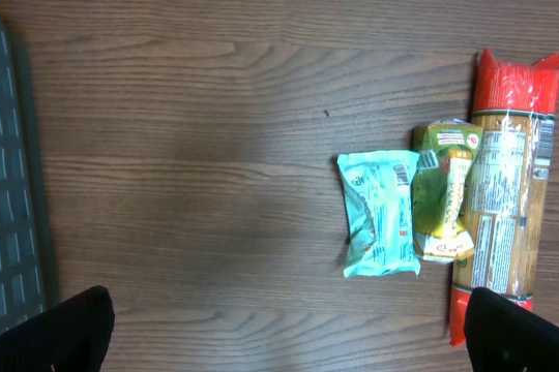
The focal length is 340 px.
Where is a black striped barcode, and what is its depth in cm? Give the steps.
Position in the image: (546, 141)
Endpoints: (543, 161), (548, 120)
Span in pixels = sqrt((548 - 543)**2 + (161 - 120)**2) = 41 px
Real span ~ 4.0 cm
Depth = focal length * real span / span in pixels = 340 * 4.0 / 41 = 33.2 cm
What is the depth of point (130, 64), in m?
0.345
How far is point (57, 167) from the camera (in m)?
0.351
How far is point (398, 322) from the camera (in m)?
0.371
